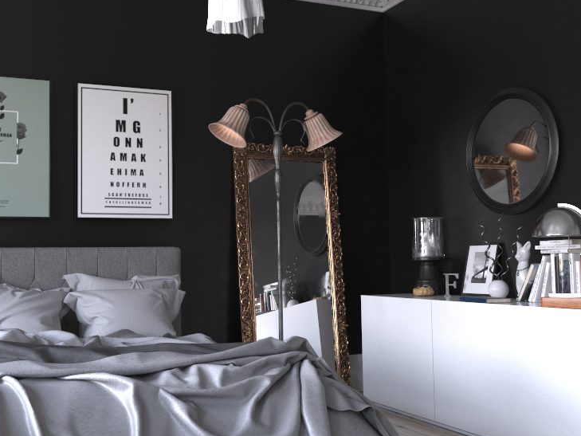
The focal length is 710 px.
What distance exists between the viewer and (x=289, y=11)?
6344 mm

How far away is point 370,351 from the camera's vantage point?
18.8 feet

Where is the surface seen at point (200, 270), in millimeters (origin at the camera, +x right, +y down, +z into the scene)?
(-746, 435, 5815)

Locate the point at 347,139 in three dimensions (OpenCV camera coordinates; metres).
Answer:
(0.52, -0.72, 6.53)

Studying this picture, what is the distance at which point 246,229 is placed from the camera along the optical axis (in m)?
5.92

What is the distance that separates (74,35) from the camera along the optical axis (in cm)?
548

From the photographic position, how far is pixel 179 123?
19.1ft

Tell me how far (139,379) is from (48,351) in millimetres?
475

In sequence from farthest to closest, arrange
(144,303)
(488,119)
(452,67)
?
1. (452,67)
2. (488,119)
3. (144,303)

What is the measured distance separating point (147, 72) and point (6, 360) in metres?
3.20

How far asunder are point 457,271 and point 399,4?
2534 mm

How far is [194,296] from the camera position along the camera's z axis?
5782 mm

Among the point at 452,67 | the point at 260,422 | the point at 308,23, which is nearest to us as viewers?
the point at 260,422

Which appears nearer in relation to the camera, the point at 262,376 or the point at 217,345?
the point at 262,376

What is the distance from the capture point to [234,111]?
5.24 m

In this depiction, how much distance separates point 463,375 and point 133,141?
303 centimetres

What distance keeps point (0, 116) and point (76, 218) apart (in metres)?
0.94

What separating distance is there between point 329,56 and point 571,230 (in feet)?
10.4

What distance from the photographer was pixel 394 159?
6.59 metres

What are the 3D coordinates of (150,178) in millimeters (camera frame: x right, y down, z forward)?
(-1128, -314, 5625)

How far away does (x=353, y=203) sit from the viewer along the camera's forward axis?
6.51 meters

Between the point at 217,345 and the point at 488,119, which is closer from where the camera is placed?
the point at 217,345

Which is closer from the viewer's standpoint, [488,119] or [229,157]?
[488,119]
